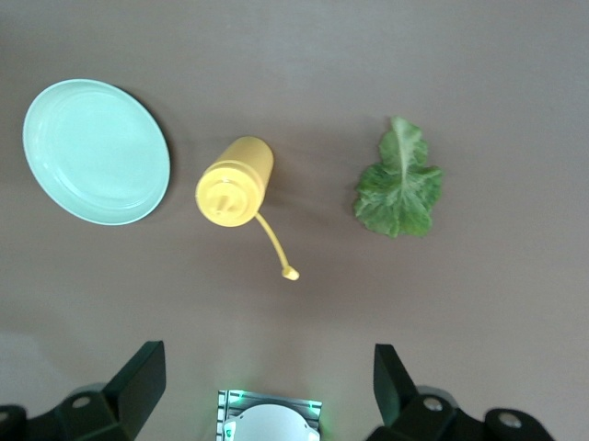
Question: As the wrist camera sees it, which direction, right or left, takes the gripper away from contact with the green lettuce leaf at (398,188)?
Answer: left

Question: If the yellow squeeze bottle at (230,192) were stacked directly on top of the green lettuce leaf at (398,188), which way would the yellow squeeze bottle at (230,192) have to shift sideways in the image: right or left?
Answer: right

